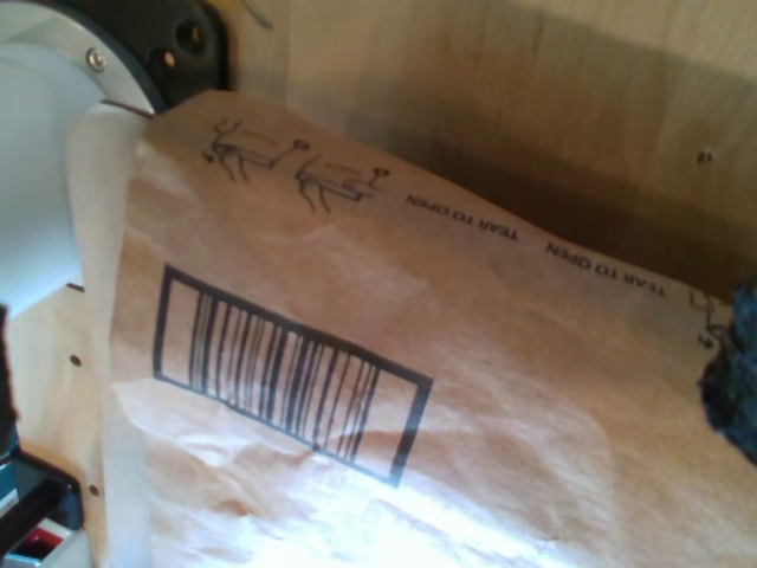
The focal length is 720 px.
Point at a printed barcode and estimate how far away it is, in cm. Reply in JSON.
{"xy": [309, 383], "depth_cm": 18.2}
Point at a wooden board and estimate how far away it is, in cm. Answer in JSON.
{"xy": [584, 113], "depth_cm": 22.8}
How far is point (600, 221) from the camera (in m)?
0.241
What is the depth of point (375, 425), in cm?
18.0
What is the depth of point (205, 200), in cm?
17.7
